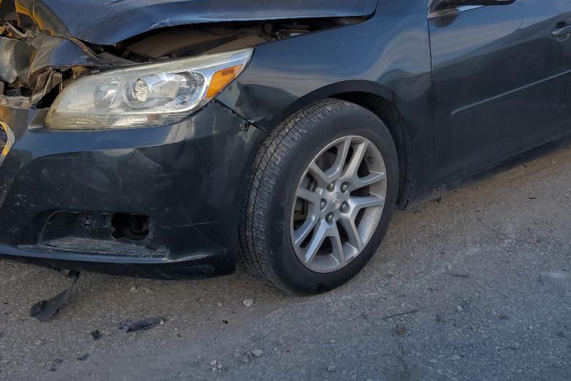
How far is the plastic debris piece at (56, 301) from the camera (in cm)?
285.0
